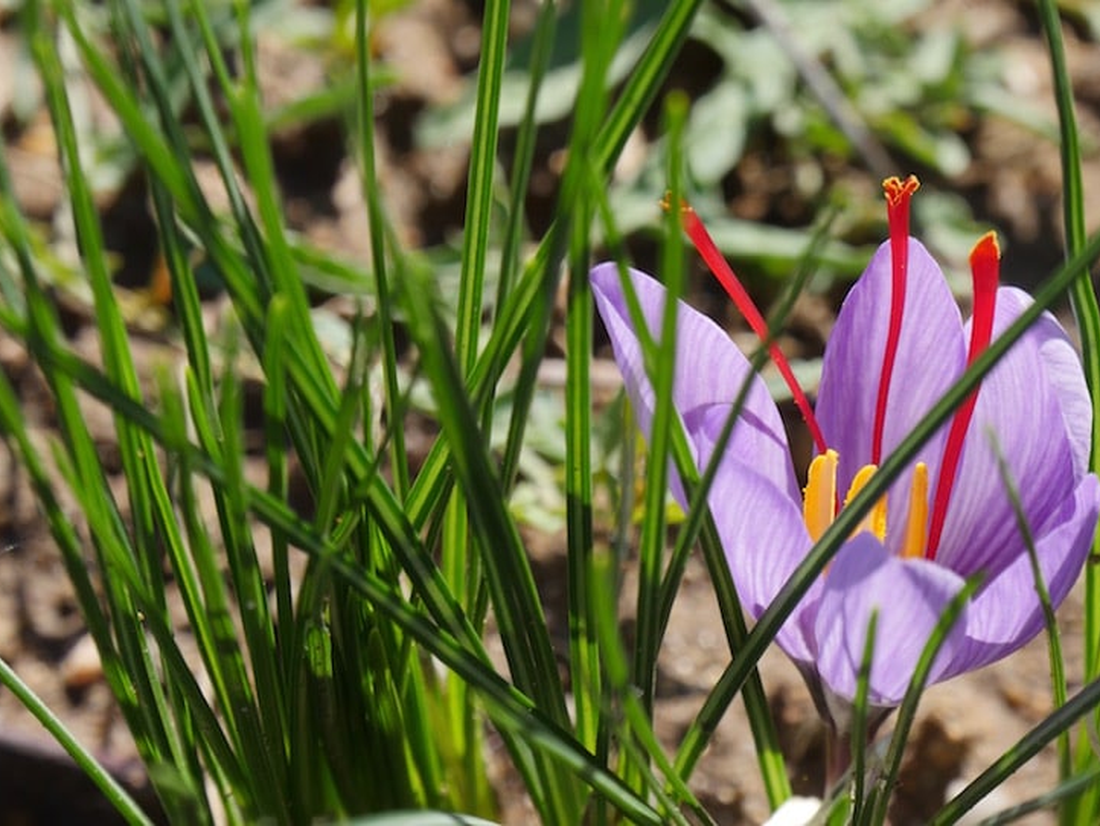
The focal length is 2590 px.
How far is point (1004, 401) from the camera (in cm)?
22.6
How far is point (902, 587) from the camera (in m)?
0.205
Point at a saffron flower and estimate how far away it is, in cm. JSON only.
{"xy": [858, 416], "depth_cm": 23.7}
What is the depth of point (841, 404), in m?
0.237
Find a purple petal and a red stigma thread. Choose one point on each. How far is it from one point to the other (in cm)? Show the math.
Purple petal: pixel (701, 416), depth ~ 22.1 cm
Red stigma thread: pixel (972, 351), depth ~ 22.3 cm
Offset in the image plane ~ 2.4 cm
Depth offset = 22.3 - 22.1 = 0.2 cm
Distance = sqrt(offset in the image plane**2 + depth offset**2) = sqrt(2.4**2 + 0.2**2) = 2.4 cm
